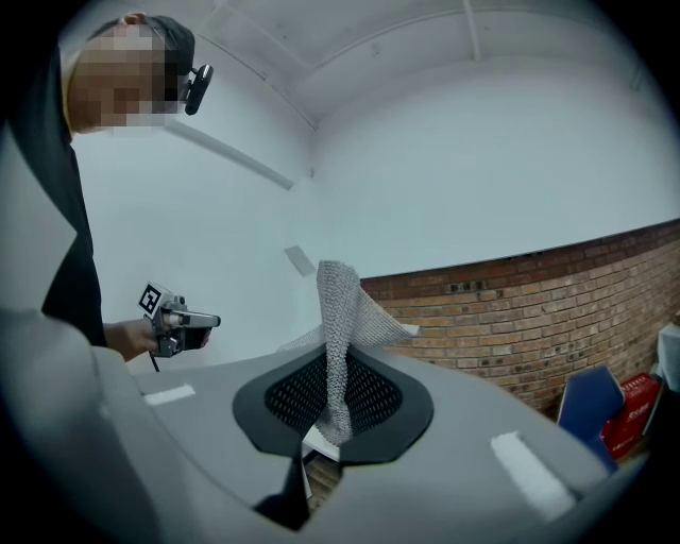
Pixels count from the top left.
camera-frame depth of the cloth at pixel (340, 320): 9 cm
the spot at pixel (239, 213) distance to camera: 80 cm
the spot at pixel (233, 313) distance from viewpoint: 70 cm
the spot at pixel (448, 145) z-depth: 67 cm
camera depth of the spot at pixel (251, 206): 86 cm
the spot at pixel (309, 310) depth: 106 cm
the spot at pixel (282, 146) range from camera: 101 cm
